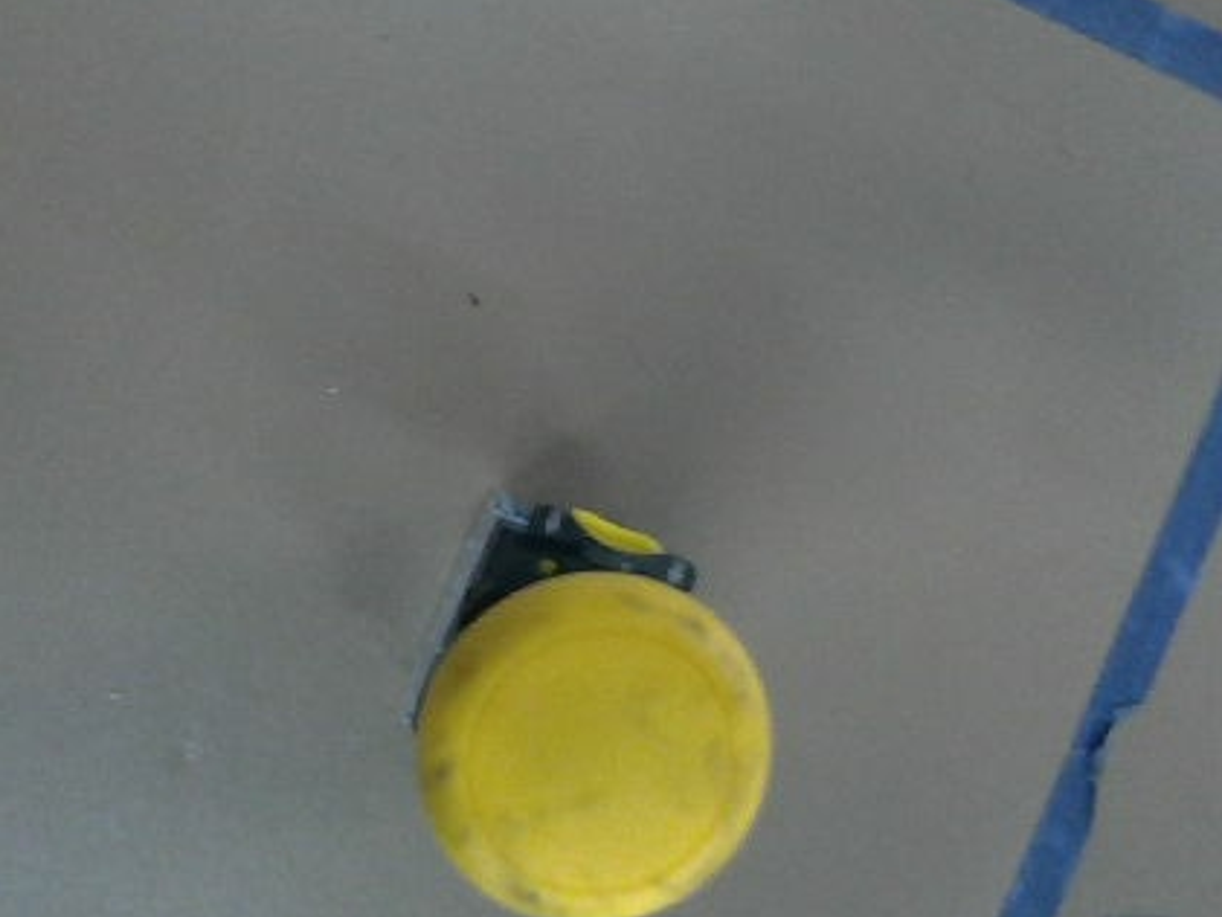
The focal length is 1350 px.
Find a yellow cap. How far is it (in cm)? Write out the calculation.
Position in the image: (596, 753)
Edges: (419, 748), (770, 748)
Span in the image = 770 - 419 = 351 px
Physical span ≈ 4.0 cm
Depth = focal length * physical span / span in the image = 1350 * 4.0 / 351 = 15.4 cm
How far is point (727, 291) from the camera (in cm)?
21.9
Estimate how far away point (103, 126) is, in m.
0.205
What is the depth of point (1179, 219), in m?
0.228
